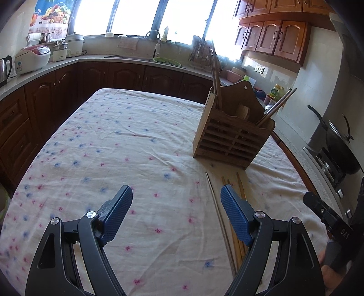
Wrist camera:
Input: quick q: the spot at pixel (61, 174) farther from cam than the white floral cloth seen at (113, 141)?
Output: No.
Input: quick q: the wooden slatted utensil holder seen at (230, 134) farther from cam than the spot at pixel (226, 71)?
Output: No.
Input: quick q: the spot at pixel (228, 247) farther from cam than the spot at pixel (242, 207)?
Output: Yes.
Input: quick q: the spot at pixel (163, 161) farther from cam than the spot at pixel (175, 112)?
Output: No.
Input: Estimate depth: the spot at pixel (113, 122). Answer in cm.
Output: 32.7 cm.
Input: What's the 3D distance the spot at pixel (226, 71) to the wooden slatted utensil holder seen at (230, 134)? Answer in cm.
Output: 163.2 cm.
